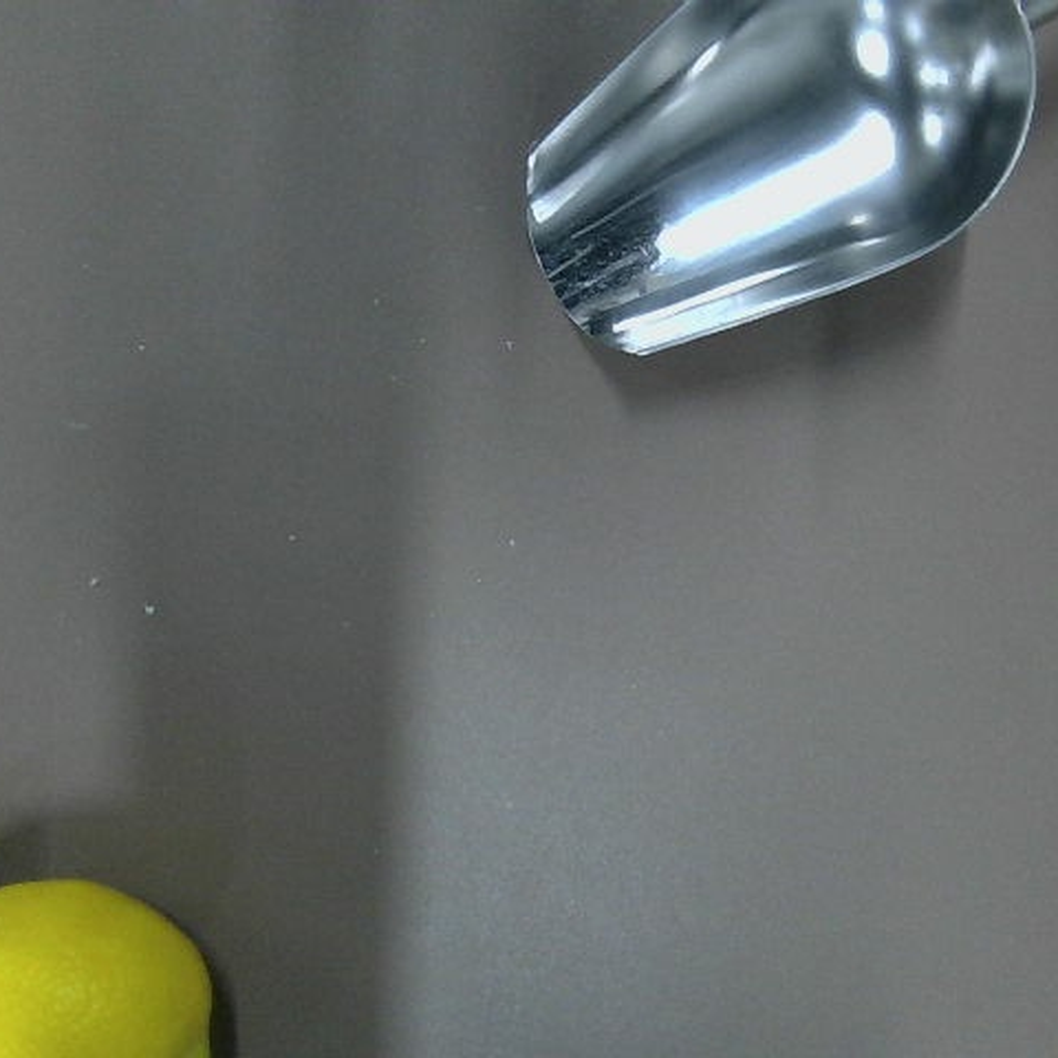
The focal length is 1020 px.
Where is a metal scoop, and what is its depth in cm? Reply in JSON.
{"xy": [776, 153], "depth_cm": 30.1}
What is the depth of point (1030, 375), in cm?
33.0
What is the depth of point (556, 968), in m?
0.34
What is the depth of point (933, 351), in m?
0.33
